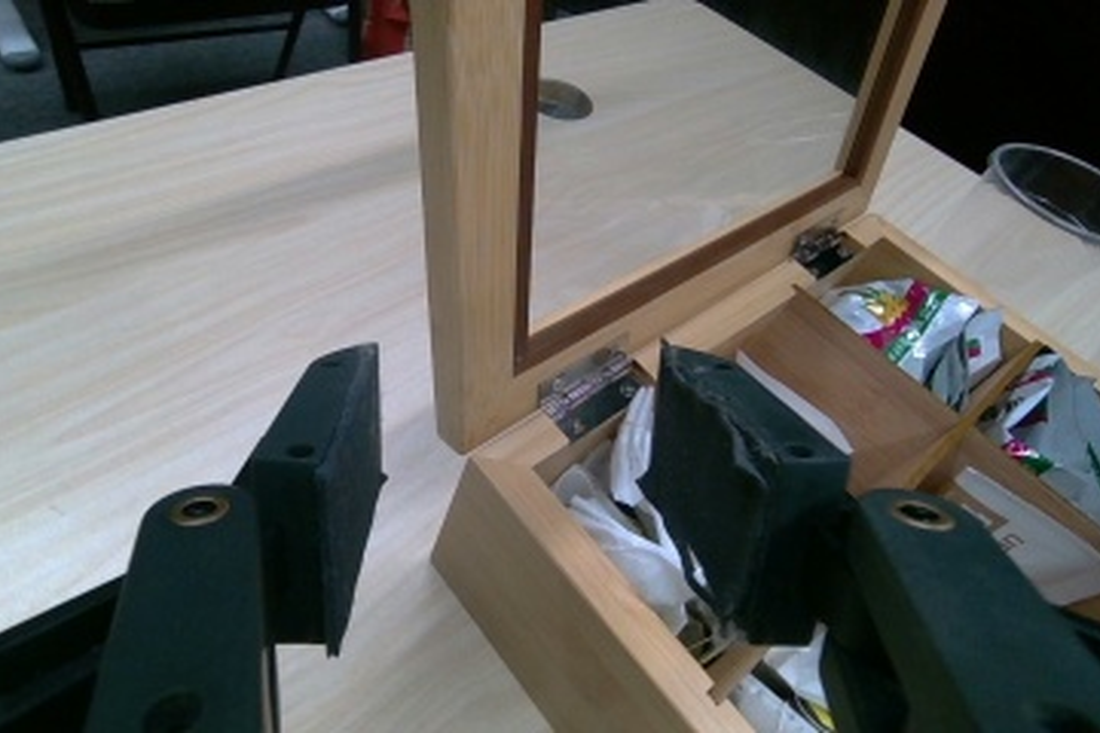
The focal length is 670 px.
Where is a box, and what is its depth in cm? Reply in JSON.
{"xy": [719, 297], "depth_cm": 23.3}
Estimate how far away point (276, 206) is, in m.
0.330
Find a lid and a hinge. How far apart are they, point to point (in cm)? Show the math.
Lid: pixel (490, 358), depth ≈ 16.7 cm
Hinge: pixel (591, 389), depth ≈ 19.9 cm
Gap across the image ≈ 3.3 cm
Depth gap = 19.9 − 16.7 = 3.2 cm
Straight-line distance = √(gap across the image² + depth gap²) = √(3.3² + 3.2²) = 4.6 cm
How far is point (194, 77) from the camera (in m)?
1.401
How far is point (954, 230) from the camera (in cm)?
31.3
